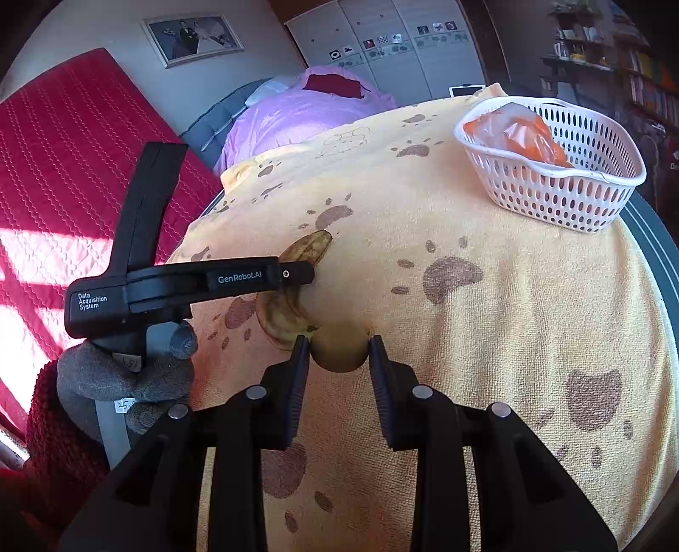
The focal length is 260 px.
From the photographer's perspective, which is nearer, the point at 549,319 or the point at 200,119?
the point at 549,319

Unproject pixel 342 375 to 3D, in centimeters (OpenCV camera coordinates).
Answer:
(0.4, 6.1, 15.8)

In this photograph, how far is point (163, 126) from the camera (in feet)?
3.02

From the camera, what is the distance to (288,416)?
0.07 m

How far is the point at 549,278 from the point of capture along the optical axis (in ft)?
0.44

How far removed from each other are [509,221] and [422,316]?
4.55 inches

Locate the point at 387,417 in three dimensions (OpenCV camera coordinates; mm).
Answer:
(16, 44, 73)

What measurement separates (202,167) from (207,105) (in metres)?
0.86

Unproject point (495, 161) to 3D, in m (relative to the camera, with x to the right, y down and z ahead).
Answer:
(0.109, -0.080, 0.141)

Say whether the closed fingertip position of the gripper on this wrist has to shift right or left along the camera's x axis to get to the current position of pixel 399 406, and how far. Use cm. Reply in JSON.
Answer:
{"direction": "right", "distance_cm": 1.8}

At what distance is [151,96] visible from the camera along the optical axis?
1.04m

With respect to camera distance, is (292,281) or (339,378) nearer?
(339,378)

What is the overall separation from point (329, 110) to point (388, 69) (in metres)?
2.73

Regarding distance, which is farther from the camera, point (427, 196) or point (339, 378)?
point (427, 196)

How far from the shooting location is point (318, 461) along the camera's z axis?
12.1 centimetres

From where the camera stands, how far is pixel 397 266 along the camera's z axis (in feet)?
0.66

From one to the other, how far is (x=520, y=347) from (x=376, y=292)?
0.361 ft

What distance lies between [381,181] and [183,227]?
985mm

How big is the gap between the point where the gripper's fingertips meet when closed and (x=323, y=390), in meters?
0.04

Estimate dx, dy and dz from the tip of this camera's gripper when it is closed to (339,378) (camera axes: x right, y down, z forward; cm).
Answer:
(0.1, 2.7, 2.8)

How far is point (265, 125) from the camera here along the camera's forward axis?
1.17 m

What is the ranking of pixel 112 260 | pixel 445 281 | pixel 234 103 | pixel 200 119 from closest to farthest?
pixel 112 260 < pixel 445 281 < pixel 200 119 < pixel 234 103

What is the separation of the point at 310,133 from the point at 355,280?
1000mm

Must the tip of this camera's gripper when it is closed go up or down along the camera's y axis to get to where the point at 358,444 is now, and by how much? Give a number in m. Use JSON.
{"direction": "down", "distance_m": 0.054}

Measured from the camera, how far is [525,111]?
0.475 feet

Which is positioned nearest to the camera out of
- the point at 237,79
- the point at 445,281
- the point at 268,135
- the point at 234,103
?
the point at 445,281

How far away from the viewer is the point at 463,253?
7.14 inches
